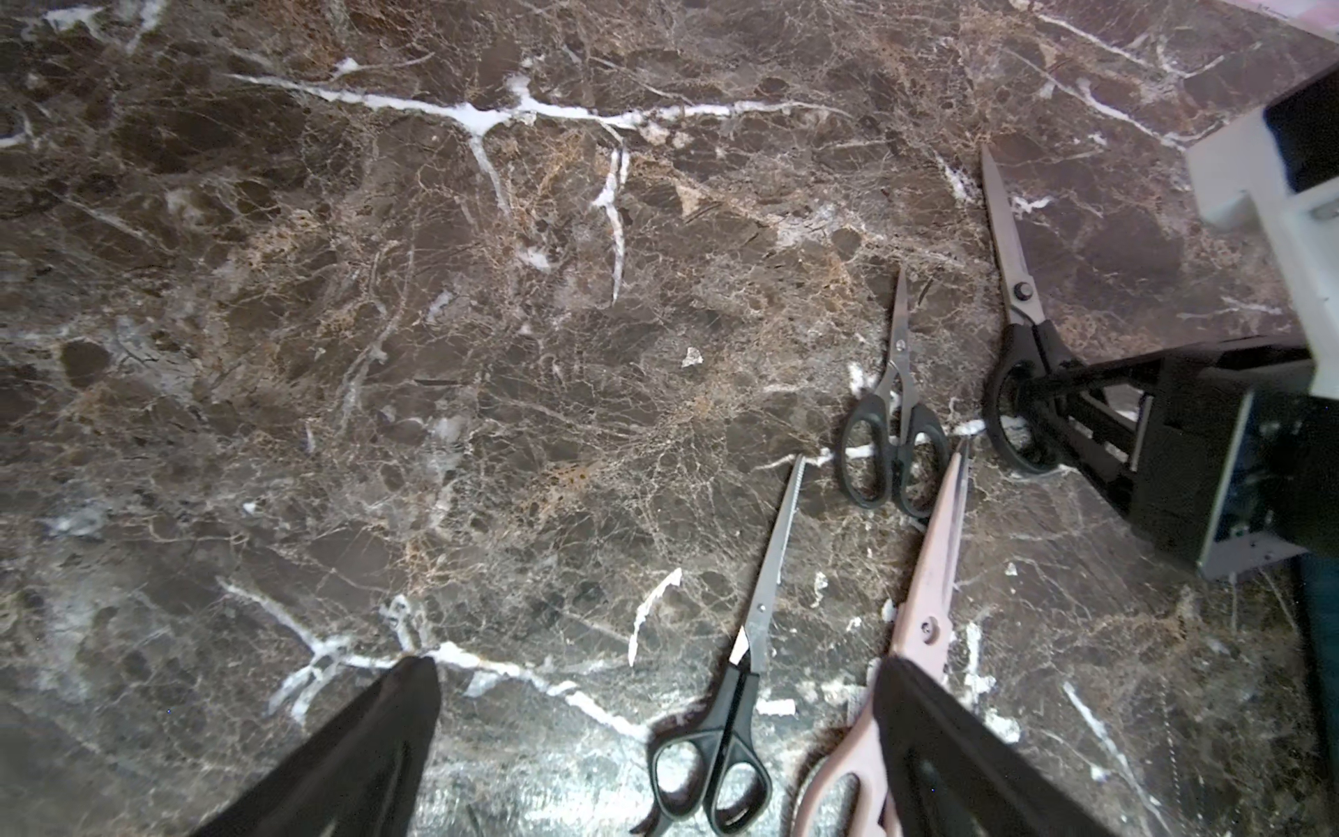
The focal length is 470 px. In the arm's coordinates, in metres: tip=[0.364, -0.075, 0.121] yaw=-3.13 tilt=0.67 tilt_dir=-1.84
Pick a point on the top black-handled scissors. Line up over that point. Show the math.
Top black-handled scissors: pixel (918, 423)
Where the gripper would land: (601, 590)
Gap right in the image ~ 0.152 m
Gap up in the image ~ 0.070 m
Image right, in the arm's axes = (cos(yaw), sin(yaw)) = (cos(-3.13), sin(-3.13)) = (-1.000, -0.012)
Image up, in the arm's axes = (-sin(yaw), cos(yaw)) = (0.012, -1.000)
Move = gap right * image right + gap up * image up = 0.152 * (-1.000, -0.012) + 0.070 * (0.012, -1.000) = (-0.151, -0.072) m
Target = tip + move = (0.364, -0.075) + (-0.151, -0.072) = (0.213, -0.147) m
Length of the move = sqrt((-0.151)**2 + (-0.072)**2) = 0.167 m
Lined up before moving (within 0.02 m)? 0.167 >= 0.02, so no
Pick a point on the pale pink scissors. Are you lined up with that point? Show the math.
Pale pink scissors: pixel (923, 632)
Where the gripper would land: (601, 590)
Gap right in the image ~ 0.148 m
Gap up in the image ~ -0.022 m
Image right, in the arm's axes = (cos(yaw), sin(yaw)) = (cos(-3.13), sin(-3.13)) = (-1.000, -0.012)
Image up, in the arm's axes = (-sin(yaw), cos(yaw)) = (0.012, -1.000)
Move = gap right * image right + gap up * image up = 0.148 * (-1.000, -0.012) + (-0.022) * (0.012, -1.000) = (-0.148, 0.020) m
Target = tip + move = (0.364, -0.075) + (-0.148, 0.020) = (0.216, -0.055) m
Length of the move = sqrt((-0.148)**2 + 0.020**2) = 0.149 m
Lined up (within 0.02 m)? 0.149 >= 0.02, so no
